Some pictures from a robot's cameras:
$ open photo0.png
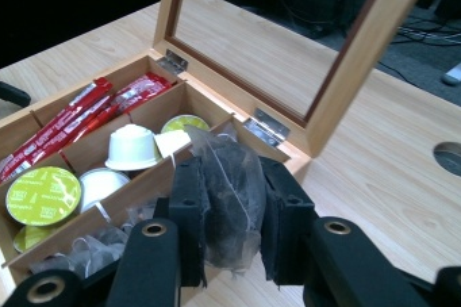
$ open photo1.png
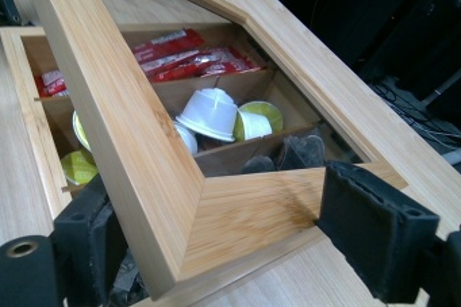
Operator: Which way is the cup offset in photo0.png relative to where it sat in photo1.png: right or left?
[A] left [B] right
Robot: A
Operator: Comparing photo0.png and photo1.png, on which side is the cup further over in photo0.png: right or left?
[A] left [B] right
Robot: A
